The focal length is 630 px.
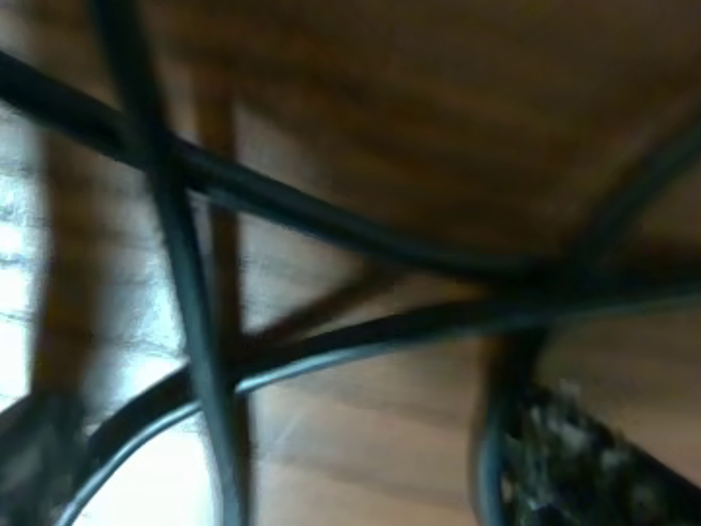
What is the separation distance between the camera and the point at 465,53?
0.07 m

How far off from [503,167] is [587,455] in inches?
1.41

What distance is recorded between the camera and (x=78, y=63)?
0.07 meters

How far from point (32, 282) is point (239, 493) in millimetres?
50

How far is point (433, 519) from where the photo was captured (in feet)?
0.37

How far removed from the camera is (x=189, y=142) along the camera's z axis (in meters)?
0.07

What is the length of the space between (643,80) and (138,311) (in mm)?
70

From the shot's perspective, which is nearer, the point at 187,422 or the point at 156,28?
the point at 156,28

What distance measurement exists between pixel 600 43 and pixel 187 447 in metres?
0.08

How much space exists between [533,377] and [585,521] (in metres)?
0.02

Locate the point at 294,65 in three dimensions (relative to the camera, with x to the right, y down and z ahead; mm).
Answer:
(-7, -23, 71)

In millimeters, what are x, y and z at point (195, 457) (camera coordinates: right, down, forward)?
(-25, 31, 99)

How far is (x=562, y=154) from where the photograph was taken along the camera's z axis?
0.08m

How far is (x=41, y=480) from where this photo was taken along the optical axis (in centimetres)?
8.9

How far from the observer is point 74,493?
98 millimetres

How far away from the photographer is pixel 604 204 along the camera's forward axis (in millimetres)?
86

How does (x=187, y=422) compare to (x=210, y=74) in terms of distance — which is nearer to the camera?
(x=210, y=74)

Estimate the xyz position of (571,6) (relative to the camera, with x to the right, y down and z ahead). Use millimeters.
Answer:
(24, -29, 72)

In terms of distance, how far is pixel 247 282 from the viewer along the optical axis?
85 mm
